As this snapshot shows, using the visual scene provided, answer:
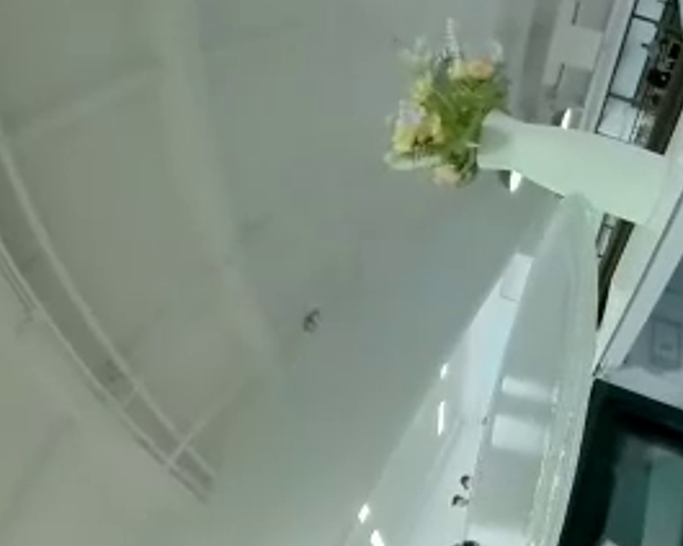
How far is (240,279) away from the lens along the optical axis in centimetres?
340.6

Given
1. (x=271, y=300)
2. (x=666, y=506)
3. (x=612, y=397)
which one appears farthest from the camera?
(x=271, y=300)

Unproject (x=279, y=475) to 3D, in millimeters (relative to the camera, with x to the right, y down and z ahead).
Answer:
(-639, 1672, 3283)

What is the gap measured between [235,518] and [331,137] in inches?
127.49

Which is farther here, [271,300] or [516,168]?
[271,300]

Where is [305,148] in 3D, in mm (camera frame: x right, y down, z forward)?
(-317, -1003, 3467)

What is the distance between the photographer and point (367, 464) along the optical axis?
129.81 inches

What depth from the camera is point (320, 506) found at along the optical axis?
10.121ft

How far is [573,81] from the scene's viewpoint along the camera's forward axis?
17.025ft

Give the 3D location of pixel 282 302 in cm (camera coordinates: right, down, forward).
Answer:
(-51.7, 24.9, 369.7)

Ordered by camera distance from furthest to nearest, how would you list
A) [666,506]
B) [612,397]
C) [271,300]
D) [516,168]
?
1. [271,300]
2. [516,168]
3. [612,397]
4. [666,506]

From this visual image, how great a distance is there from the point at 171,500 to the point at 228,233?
2.100 meters

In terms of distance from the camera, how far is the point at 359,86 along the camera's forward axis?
3557mm

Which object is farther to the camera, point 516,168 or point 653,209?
point 516,168

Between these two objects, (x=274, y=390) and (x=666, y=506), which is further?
(x=274, y=390)

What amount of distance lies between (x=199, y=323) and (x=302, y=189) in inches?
52.47

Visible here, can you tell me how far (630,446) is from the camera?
0.341 metres

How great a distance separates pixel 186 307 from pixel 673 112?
10.073 feet

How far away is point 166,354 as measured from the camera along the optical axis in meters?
2.985

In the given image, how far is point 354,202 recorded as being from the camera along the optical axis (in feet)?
12.993

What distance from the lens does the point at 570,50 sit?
497.9 cm

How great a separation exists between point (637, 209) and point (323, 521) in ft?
11.163

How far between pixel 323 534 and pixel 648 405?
326.7cm
